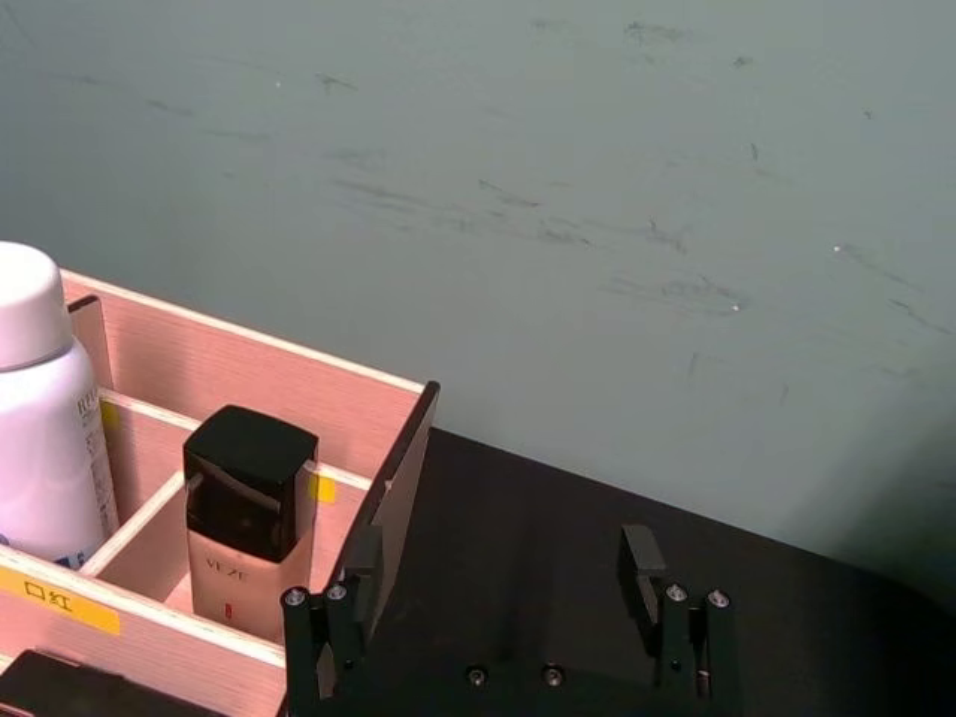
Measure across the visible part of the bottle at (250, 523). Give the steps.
Physical size ≈ 4.3 cm
Opposite edges: (187, 521), (312, 526)
Apparent size = √((312 - 187)² + (526 - 521)²) = 125 px
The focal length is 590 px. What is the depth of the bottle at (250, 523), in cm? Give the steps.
Depth = focal length · physical size / apparent size = 590 · 4.3 / 125 = 20.3 cm
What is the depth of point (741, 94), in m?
0.310
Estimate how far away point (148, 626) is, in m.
0.182
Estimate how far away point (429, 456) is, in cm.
41.8
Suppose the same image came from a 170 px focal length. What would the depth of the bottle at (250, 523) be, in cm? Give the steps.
Depth = focal length · physical size / apparent size = 170 · 4.3 / 125 = 5.8 cm
